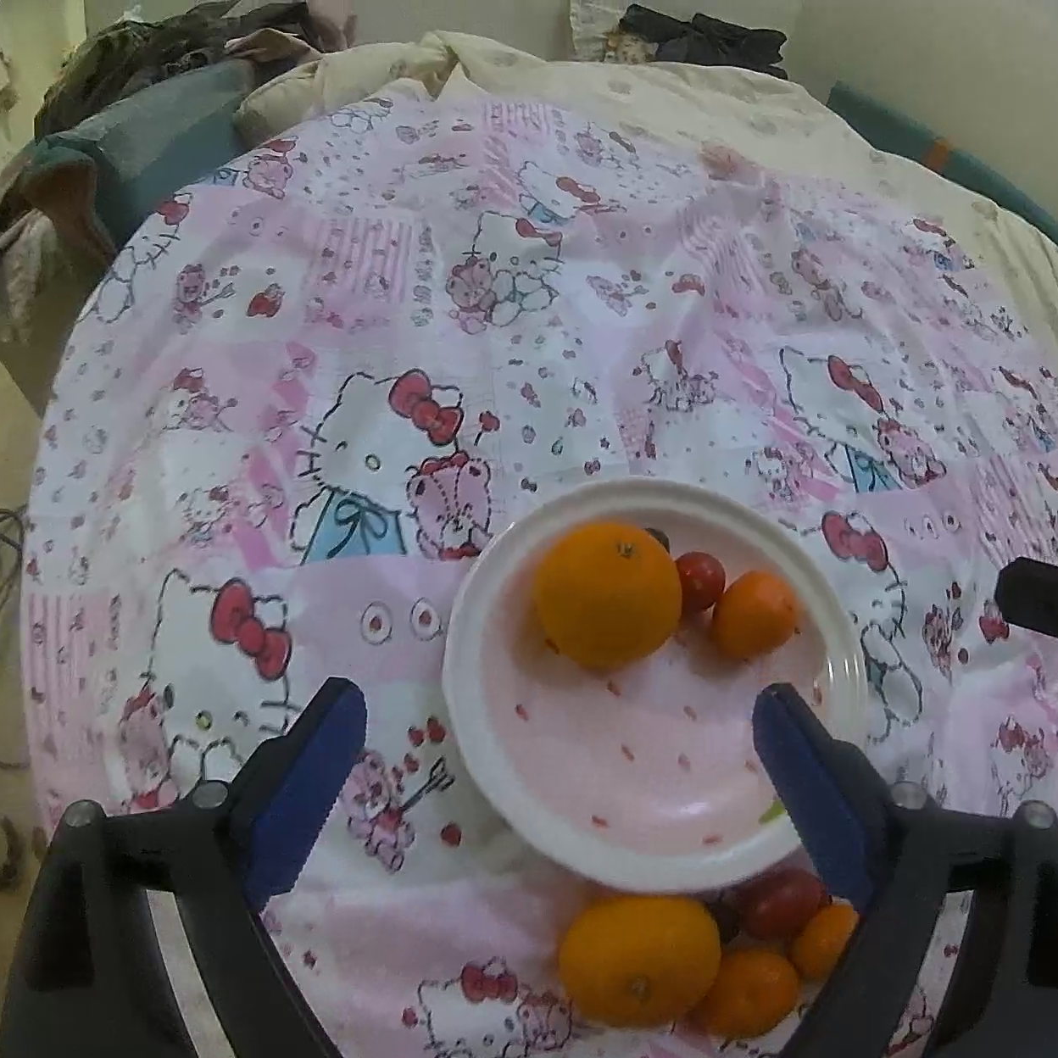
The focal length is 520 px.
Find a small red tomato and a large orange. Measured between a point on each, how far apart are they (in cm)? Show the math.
Small red tomato: at (703, 576), depth ≈ 24.0 cm
Large orange: at (637, 958), depth ≈ 13.7 cm
Difference in the image plane ≈ 13.4 cm
Depth difference = 24.0 − 13.7 = 10.3 cm
Distance = √(difference in the image plane² + depth difference²) = √(13.4² + 10.3²) = 16.9 cm
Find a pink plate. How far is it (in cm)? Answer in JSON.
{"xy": [632, 778], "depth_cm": 21.1}
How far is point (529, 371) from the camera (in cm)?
30.2
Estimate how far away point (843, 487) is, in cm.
29.7
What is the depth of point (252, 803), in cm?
6.5
